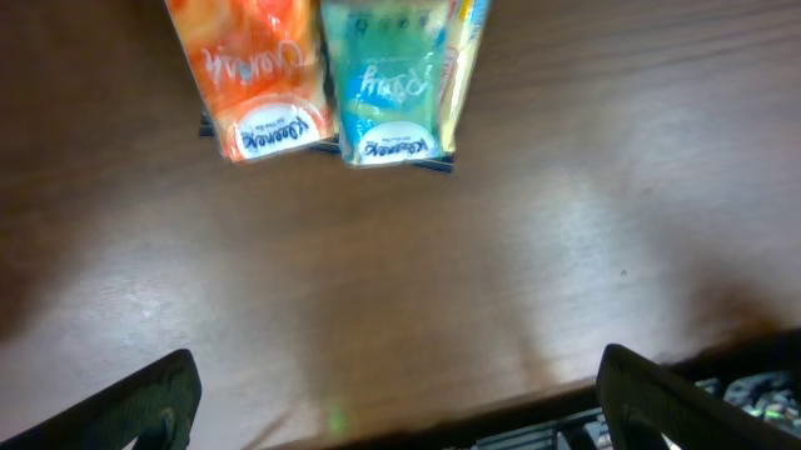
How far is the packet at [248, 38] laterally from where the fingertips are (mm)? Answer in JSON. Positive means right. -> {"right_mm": -59}
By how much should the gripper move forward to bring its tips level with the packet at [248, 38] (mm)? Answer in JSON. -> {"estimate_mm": 102}
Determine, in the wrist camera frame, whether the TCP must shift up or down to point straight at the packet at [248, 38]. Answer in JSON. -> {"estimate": "up"}
